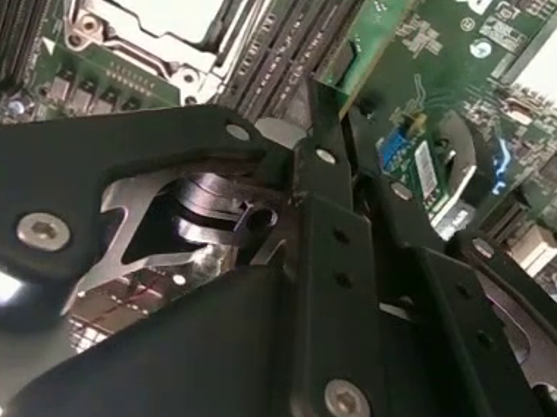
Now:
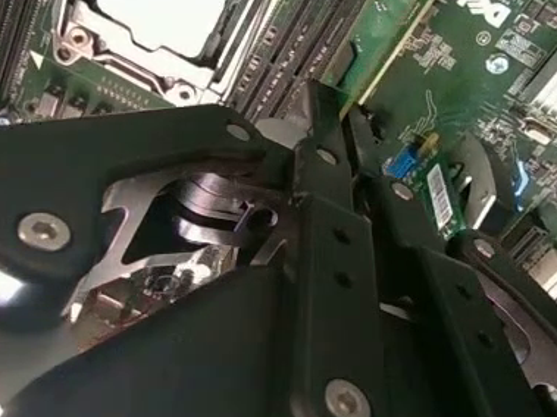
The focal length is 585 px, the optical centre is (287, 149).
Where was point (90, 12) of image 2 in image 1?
[100, 0]
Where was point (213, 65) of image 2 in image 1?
[216, 50]
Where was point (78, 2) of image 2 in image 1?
out of view
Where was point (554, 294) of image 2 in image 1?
[536, 268]
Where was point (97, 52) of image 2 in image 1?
[106, 38]
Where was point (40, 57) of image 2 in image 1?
[52, 44]
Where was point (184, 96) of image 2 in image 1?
[188, 79]
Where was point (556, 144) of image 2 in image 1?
[537, 125]
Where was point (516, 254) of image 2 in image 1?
[500, 229]
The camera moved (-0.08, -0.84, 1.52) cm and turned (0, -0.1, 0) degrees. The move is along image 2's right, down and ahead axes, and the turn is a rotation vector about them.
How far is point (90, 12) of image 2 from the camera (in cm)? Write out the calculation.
In image 1: (100, 0)
Lens distortion: small
Without the rotation = (100, 0) rotated by (0, 0.1, 0) degrees = (101, 0)
Disparity in y = 0 − 12 = -12 px
Pixels from centre = 0 − 149 = -149 px
Depth = (focal length × move down − pixels from centre × move ahead) ÷ disparity = (585 × (-0.84) − (-149) × 1.52) ÷ (-12) = (-491.4 − (-226.48)) ÷ (-12) = -264.92 ÷ (-12) = 22.1 cm
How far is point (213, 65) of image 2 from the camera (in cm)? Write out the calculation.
In image 1: (216, 50)
Lens distortion: small
Without the rotation = (216, 50) rotated by (0, 0.1, 0) degrees = (217, 50)
Disparity in y = 50 − 65 = -15 px
Pixels from centre = 50 − 149 = -99 px
Depth = (focal length × move down − pixels from centre × move ahead) ÷ disparity = (585 × (-0.84) − (-99) × 1.52) ÷ (-15) = (-491.4 − (-150.48)) ÷ (-15) = -340.92 ÷ (-15) = 22.7 cm
